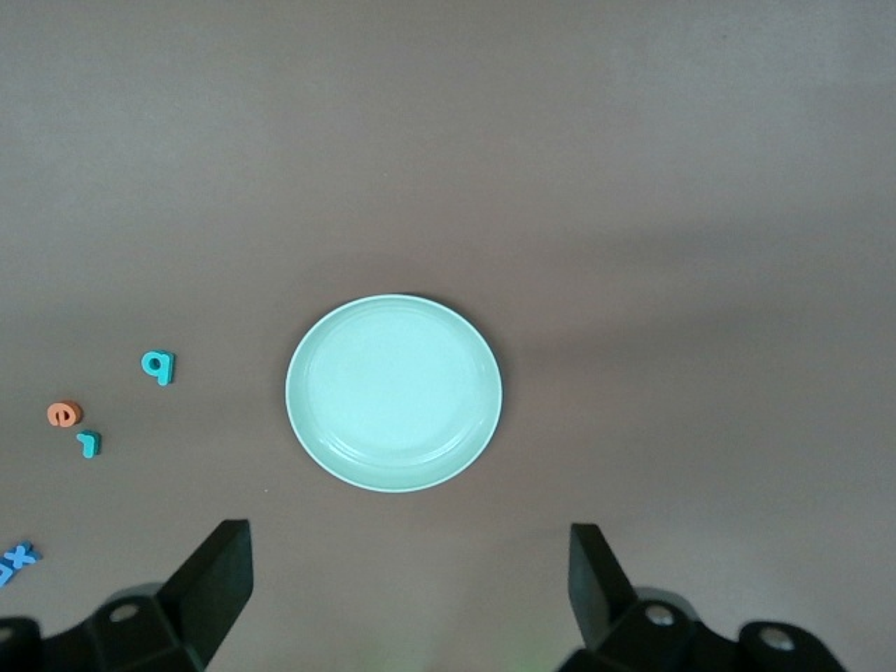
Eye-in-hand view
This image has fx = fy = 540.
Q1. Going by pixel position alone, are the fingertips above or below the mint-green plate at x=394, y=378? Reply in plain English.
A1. The fingertips appear below the mint-green plate at x=394, y=378 in the picture.

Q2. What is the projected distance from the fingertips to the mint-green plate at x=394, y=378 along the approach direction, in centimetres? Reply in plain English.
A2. Ignoring sideways offset, the mint-green plate at x=394, y=378 is ahead of the fingertips along the approach axis by 35.3 centimetres.

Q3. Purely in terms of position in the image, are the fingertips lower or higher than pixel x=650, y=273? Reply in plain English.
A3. The fingertips are lower in the image.

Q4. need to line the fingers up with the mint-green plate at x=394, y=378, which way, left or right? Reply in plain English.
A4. Aligning the TCP with the mint-green plate at x=394, y=378 requires a shift to the left.

